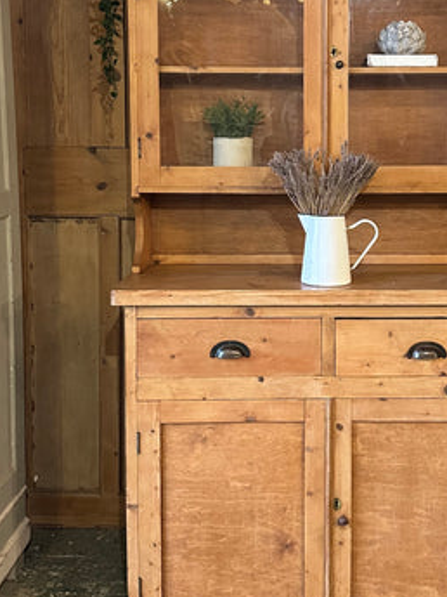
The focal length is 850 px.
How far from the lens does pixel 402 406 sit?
6.98 ft

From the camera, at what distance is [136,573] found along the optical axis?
2.25m

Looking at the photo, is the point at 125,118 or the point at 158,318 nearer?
the point at 158,318

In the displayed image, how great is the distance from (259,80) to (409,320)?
0.77 metres

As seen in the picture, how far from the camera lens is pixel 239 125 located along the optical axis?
2302 millimetres

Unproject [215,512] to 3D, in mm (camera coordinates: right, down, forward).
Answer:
(-14, 529, 2225)

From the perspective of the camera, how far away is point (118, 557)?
272cm

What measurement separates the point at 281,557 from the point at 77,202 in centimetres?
124

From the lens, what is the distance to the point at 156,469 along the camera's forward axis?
2.21m

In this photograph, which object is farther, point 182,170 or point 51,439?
point 51,439

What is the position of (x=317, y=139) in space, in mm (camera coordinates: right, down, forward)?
(252, -425, 2243)

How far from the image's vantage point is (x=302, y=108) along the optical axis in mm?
2247

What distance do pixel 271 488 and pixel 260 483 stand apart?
29 mm

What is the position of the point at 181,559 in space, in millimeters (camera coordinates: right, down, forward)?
(-99, 646, 2250)

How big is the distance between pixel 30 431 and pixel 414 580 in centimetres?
132

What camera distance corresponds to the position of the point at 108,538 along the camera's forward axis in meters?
2.83

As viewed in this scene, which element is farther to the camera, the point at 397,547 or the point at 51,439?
the point at 51,439

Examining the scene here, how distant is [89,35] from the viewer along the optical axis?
264 centimetres

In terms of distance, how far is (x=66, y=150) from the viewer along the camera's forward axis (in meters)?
2.71

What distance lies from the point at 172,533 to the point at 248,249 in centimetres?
81

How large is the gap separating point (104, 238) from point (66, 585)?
1.01 metres
